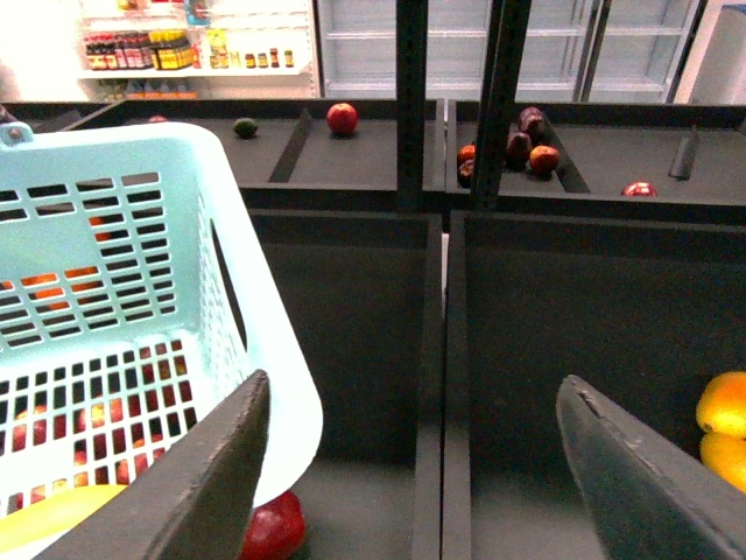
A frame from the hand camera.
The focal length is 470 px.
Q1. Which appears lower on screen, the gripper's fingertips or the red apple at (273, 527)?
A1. The red apple at (273, 527).

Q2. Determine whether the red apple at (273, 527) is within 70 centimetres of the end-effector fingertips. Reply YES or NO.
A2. YES.

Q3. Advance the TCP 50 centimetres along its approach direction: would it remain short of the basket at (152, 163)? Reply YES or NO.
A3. NO.

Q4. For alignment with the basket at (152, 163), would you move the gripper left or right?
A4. Left.

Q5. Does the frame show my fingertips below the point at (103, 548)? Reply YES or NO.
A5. NO.

